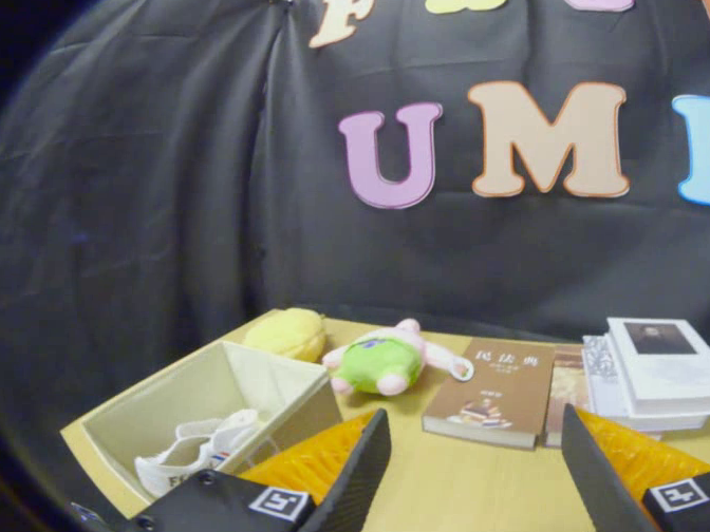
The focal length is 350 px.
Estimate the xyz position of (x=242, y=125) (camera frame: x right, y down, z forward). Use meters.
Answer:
(-0.443, -0.552, 1.097)

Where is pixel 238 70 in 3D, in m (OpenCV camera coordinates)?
(-0.502, -0.776, 1.006)

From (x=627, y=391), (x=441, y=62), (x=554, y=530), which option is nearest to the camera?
(x=554, y=530)

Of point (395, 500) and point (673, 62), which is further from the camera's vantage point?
point (673, 62)

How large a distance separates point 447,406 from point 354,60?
1.103 m

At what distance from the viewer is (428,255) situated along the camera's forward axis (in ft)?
3.098

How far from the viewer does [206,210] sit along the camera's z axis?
1078 mm

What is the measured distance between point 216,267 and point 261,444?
3.172 feet

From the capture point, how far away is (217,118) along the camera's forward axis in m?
1.017

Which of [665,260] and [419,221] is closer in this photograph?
[665,260]

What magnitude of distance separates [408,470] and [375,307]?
0.718 m

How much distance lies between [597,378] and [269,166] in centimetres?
115.4

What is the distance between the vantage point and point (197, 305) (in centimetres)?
109.2

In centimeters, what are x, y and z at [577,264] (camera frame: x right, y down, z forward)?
(52.3, -0.9, 70.4)

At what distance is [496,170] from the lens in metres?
0.779

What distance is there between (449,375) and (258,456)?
384 millimetres

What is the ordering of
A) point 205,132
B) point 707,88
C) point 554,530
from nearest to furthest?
point 554,530, point 707,88, point 205,132

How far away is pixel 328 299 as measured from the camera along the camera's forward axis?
117.8 centimetres

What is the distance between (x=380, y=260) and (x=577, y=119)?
697 millimetres

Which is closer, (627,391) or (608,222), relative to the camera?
(627,391)

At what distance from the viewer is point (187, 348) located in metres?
1.061

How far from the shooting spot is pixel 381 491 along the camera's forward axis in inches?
13.78

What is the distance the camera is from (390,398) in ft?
1.825
